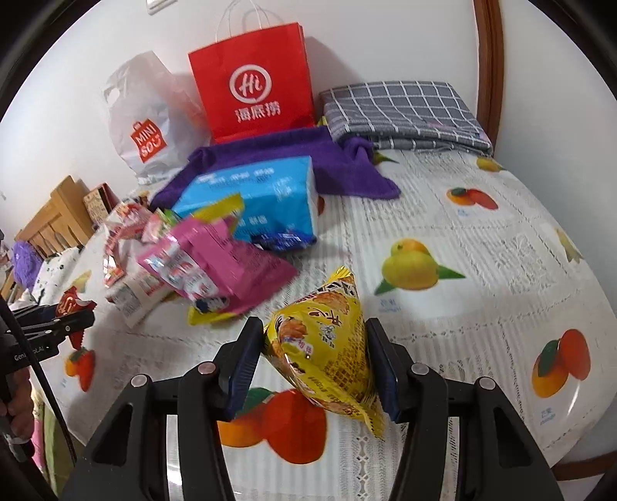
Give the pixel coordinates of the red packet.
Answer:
[71,303]

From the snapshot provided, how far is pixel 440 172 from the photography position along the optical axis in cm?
31.9

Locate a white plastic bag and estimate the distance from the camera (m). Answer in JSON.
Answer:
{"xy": [147, 116], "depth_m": 0.344}

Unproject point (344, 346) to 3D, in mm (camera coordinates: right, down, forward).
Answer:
(11, 32, 86)

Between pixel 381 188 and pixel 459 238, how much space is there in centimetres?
11.4

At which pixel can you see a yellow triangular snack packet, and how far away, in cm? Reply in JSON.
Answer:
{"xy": [328, 343], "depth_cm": 8.2}

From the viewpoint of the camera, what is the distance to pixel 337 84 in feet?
1.486

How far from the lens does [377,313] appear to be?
17.3cm

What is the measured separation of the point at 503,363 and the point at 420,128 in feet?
1.282

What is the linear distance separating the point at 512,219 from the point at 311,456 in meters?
0.332

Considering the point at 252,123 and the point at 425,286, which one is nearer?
the point at 425,286

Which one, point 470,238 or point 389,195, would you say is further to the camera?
point 389,195

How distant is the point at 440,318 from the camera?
161 millimetres

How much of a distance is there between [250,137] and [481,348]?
519 mm

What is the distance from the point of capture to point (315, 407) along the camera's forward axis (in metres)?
0.133

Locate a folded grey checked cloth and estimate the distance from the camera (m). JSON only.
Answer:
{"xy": [401, 112], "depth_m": 0.401}

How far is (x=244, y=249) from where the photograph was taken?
0.176 meters

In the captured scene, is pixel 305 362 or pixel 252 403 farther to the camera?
pixel 252 403

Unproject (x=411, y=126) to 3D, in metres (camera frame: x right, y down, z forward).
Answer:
(0.175, -0.243, 0.349)

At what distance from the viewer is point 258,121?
425mm

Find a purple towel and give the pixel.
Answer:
(332,162)

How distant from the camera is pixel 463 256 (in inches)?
7.87

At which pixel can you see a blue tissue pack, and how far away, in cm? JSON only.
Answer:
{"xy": [262, 197], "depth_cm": 21.4}
